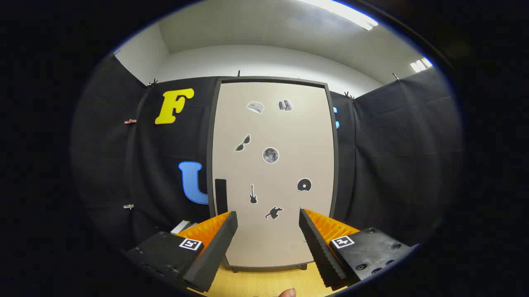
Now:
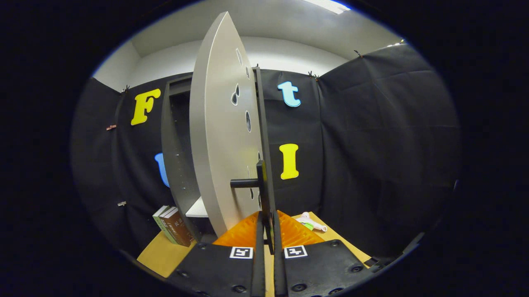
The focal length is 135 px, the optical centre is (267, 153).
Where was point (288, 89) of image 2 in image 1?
hidden
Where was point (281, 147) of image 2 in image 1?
hidden
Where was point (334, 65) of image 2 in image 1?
[368, 87]
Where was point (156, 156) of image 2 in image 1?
[180, 164]
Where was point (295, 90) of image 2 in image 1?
[335, 111]
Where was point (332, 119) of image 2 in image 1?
[366, 144]
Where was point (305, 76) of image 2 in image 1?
[342, 96]
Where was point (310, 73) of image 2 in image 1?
[346, 94]
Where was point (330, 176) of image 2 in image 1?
[358, 200]
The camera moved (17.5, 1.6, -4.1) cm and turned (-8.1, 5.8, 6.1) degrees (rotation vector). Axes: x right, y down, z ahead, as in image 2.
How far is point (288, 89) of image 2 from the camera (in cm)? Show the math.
Match in image 1: hidden, so can't triangulate
Estimated depth ≈ 97.0 cm
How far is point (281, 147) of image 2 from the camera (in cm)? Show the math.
Match in image 1: hidden, so can't triangulate
Estimated depth ≈ 99.6 cm
